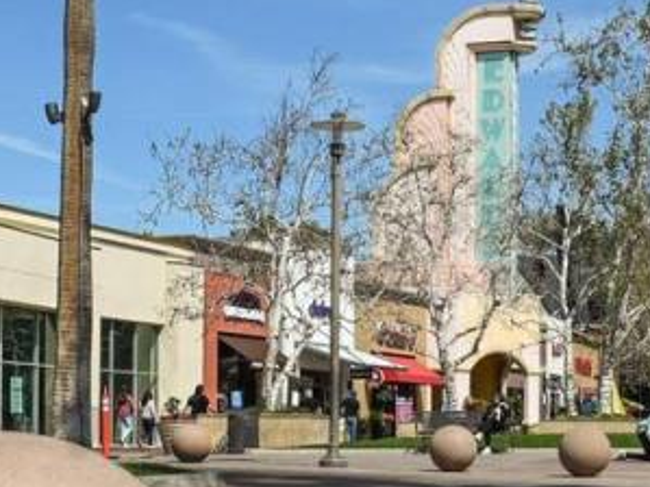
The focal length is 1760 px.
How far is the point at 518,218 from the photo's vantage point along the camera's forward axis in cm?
5586

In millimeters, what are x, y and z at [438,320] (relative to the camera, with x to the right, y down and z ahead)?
(3202, 2223, 50990)

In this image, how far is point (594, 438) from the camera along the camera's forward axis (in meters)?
28.5

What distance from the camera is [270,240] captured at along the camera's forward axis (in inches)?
1973

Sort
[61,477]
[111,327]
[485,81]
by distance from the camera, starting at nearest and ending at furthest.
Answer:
[61,477] < [111,327] < [485,81]

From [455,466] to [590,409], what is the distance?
4307cm

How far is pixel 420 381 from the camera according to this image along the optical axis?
2578 inches

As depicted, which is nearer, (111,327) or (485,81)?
(111,327)

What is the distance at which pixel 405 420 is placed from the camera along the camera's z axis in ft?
217

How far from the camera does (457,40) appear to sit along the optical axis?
75.6m

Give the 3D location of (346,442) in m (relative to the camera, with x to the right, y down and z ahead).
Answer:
(0.60, 5.51, 48.92)

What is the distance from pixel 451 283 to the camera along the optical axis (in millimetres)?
54173

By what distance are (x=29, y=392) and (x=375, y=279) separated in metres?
11.4

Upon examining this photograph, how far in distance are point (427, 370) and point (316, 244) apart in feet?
57.4

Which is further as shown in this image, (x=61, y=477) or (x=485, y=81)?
(x=485, y=81)

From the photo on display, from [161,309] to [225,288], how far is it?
265 centimetres

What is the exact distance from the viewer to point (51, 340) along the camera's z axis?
50747 millimetres

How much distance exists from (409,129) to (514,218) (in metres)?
4.35

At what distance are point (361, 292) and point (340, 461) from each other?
22.3 meters

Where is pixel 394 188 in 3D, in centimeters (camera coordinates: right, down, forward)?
(201, -161, 5251)

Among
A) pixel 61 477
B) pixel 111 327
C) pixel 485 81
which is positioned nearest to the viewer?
pixel 61 477

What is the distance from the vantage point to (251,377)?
6370 centimetres
